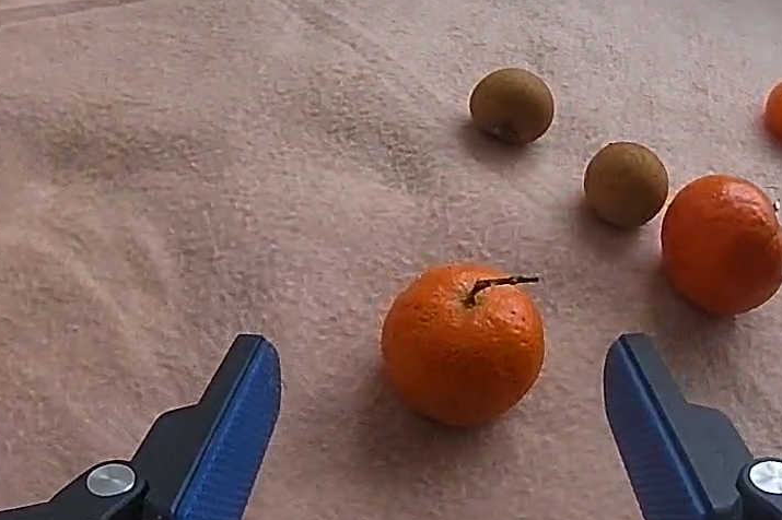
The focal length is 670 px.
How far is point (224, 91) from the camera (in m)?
0.213
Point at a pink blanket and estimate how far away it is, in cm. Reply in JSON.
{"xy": [42, 214], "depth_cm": 16.4}
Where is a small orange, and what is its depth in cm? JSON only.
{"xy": [463, 342], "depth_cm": 14.0}
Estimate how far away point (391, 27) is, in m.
0.259
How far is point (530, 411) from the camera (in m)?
0.158
